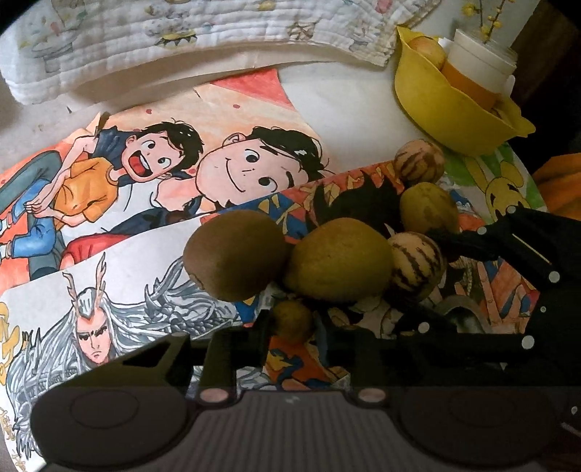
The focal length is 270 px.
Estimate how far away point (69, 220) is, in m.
0.170
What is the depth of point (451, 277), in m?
0.224
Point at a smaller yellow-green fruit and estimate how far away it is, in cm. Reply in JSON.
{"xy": [428, 206], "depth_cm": 18.8}
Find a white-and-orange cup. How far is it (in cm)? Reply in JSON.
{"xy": [479, 65], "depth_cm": 18.7}
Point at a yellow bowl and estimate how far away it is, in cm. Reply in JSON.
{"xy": [435, 109], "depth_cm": 24.2}
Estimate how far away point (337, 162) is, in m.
0.247
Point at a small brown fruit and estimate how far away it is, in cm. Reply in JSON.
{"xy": [292, 321], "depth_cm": 15.4}
